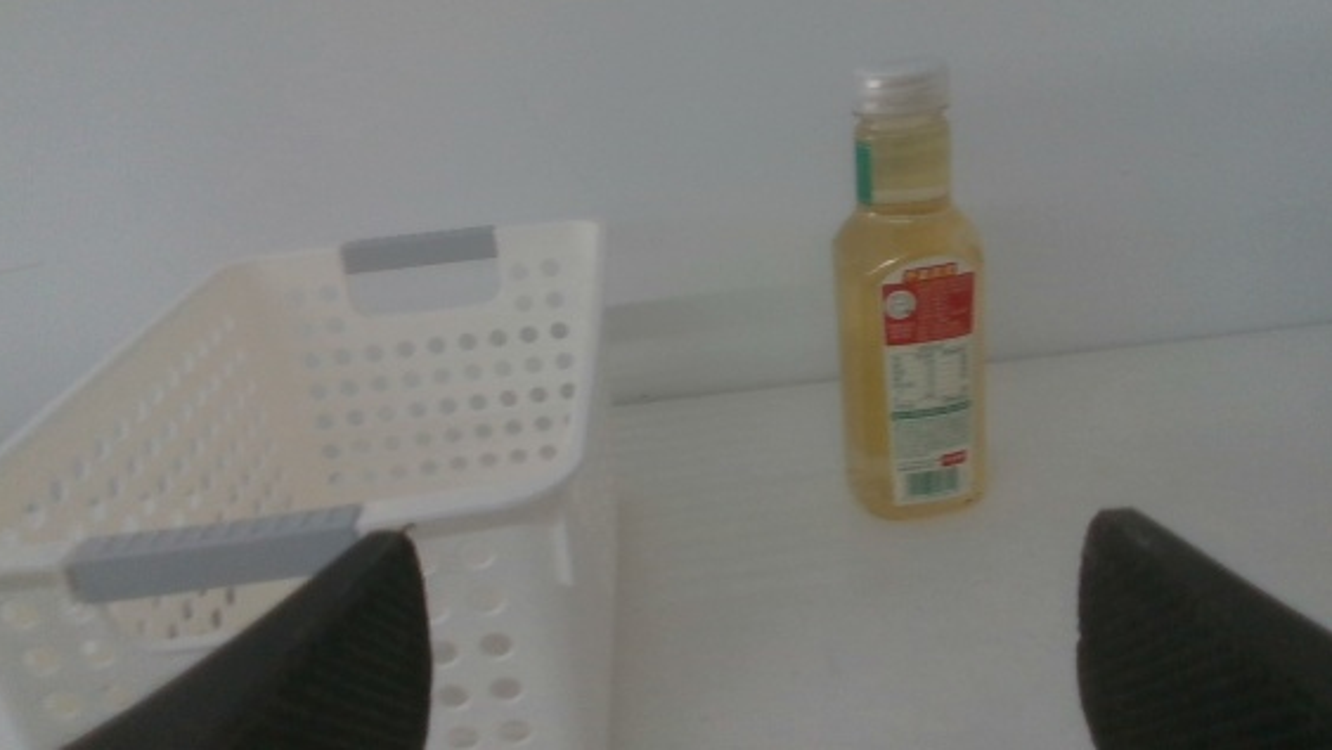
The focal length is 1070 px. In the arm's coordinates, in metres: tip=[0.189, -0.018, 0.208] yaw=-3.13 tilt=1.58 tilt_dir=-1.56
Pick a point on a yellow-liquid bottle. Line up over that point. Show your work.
Yellow-liquid bottle: pixel (914, 304)
Going straight down, the gripper lands: below the image
Offset right in the image ≈ 0.071 m
Offset up in the image ≈ 0.316 m
Image right, in the arm's axes = (cos(yaw), sin(yaw)) = (cos(-3.13), sin(-3.13)) = (-1.000, -0.012)
Image up, in the arm's axes = (-sin(yaw), cos(yaw)) = (0.012, -1.000)
Move = offset right · image right + offset up · image up = 0.071 · (-1.000, -0.012) + 0.316 · (0.012, -1.000) = (-0.067, -0.317) m
Goal = tip + move = (0.189, -0.018) + (-0.067, -0.317) = (0.122, -0.335) m
Length of the move = √((-0.067)² + (-0.317)²) = 0.324 m
Lined up already (within 0.02 m)? 0.324 ≥ 0.02, so no
